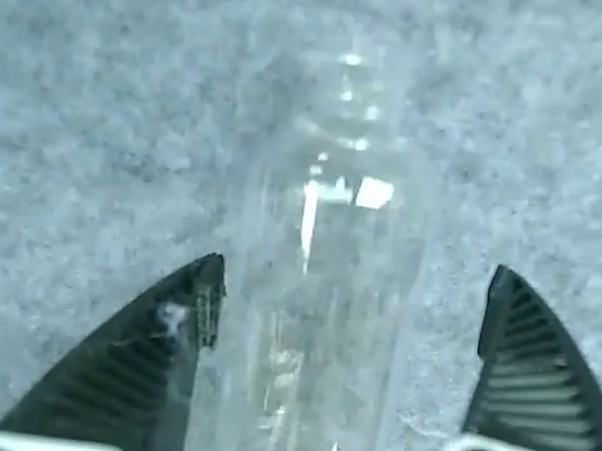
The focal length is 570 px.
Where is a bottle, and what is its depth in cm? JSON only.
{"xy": [324, 267], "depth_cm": 14.9}
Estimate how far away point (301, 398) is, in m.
0.15
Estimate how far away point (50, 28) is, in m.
0.13
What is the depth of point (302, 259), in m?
0.15
